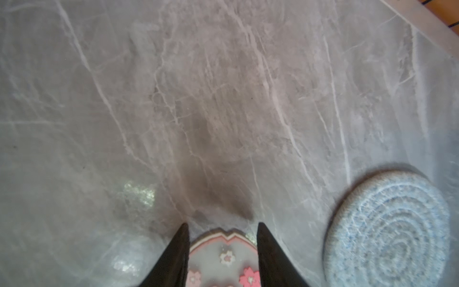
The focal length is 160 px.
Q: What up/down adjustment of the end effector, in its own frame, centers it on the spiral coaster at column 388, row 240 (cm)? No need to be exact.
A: down 2 cm
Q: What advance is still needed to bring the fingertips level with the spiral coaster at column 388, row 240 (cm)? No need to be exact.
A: ~1 cm
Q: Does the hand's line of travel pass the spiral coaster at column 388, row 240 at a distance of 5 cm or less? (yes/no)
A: no
